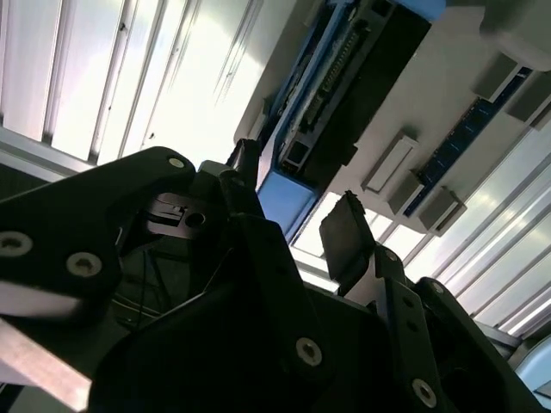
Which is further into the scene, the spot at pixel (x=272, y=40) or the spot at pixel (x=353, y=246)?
The spot at pixel (x=272, y=40).

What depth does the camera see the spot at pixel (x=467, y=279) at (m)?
About 0.366 m.

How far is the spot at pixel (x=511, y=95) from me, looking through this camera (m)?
About 0.233 m.

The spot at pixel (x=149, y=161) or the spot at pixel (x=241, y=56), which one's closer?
The spot at pixel (x=149, y=161).

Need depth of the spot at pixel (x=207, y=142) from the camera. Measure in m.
About 0.292 m.

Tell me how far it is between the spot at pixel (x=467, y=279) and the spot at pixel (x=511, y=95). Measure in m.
About 0.209 m.

